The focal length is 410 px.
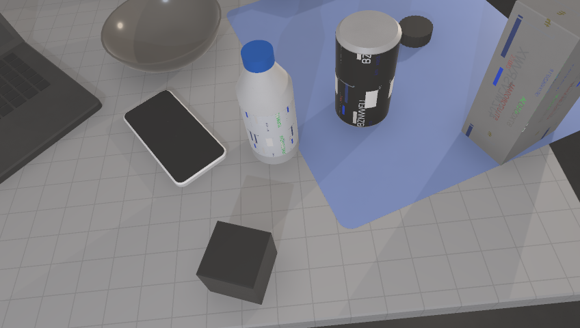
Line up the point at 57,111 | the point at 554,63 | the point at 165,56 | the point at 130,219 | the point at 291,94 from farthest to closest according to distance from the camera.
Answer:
the point at 165,56 → the point at 57,111 → the point at 130,219 → the point at 291,94 → the point at 554,63

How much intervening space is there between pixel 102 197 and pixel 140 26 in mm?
284

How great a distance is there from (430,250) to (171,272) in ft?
0.857

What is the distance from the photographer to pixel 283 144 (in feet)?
1.482

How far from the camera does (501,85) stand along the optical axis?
39.4cm

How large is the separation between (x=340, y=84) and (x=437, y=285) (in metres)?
0.229

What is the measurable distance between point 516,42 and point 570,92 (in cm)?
9.2

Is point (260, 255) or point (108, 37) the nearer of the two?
point (260, 255)

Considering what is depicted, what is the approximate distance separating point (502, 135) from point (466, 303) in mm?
175

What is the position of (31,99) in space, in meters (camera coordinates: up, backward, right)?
(0.088, -0.558, -0.351)

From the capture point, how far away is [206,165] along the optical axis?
1.565ft

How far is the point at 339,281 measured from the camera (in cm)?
39.7

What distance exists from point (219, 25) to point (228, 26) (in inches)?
2.99

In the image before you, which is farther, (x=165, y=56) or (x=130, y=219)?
(x=165, y=56)

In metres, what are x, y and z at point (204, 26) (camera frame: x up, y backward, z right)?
(0.205, -0.611, -0.128)

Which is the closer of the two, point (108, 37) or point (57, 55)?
point (108, 37)

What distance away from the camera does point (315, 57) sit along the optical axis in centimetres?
57.2

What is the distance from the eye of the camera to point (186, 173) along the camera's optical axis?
473 millimetres

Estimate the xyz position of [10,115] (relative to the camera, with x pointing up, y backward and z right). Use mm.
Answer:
(64, -544, -370)

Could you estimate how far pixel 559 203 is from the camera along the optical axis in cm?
42.2

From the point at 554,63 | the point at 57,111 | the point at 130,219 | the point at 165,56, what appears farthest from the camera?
the point at 165,56

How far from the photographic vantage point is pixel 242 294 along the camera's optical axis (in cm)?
37.6

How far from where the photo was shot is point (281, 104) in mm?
401
